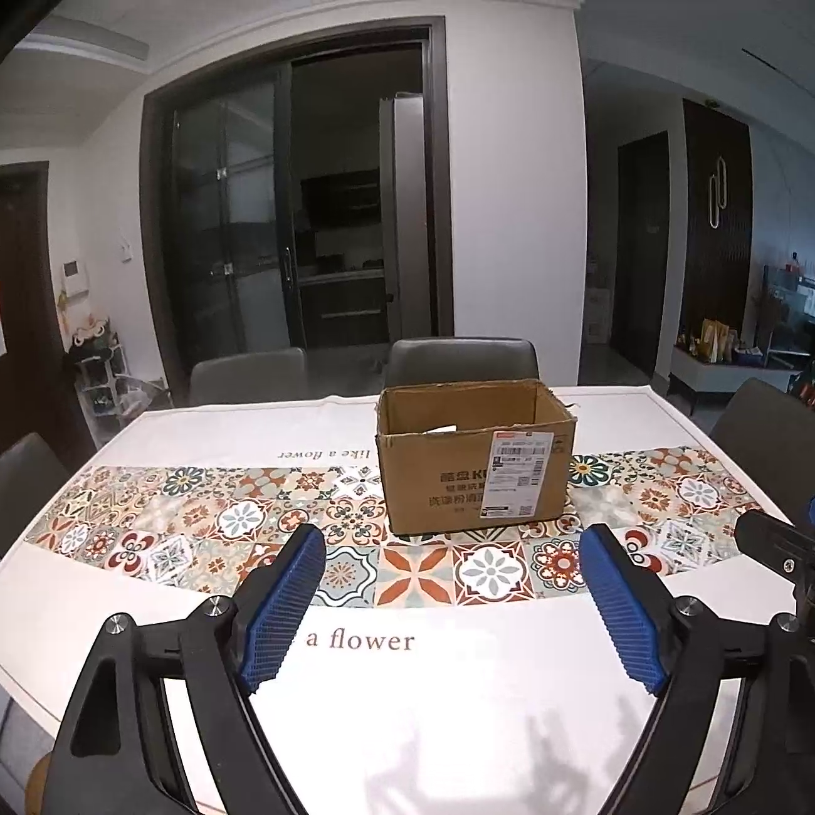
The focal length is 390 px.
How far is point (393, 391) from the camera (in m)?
0.538
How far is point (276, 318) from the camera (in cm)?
167.5
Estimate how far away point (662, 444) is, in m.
0.658
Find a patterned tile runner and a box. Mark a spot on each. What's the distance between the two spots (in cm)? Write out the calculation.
Patterned tile runner: pixel (190, 527), depth: about 47.8 cm
Box: pixel (489, 471), depth: about 44.6 cm
Difference in the image plane: about 45.6 cm
Depth difference = 47.8 - 44.6 = 3.2 cm
Total distance = sqrt(difference in the image plane^2 + depth difference^2) = sqrt(45.6^2 + 3.2^2) = 45.7 cm
